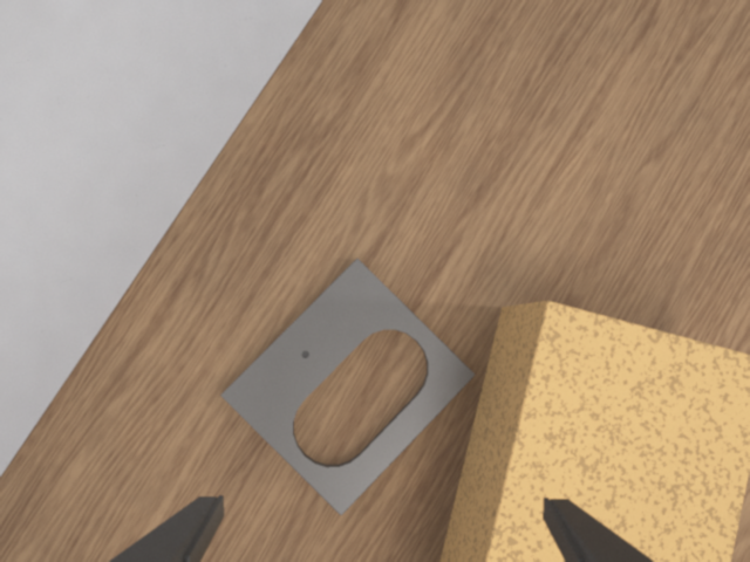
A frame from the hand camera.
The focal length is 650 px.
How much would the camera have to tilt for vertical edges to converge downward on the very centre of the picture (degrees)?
6

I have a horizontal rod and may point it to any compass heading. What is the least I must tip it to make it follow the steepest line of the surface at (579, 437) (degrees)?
0

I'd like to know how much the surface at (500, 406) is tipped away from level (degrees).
90

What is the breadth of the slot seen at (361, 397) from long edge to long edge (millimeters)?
53

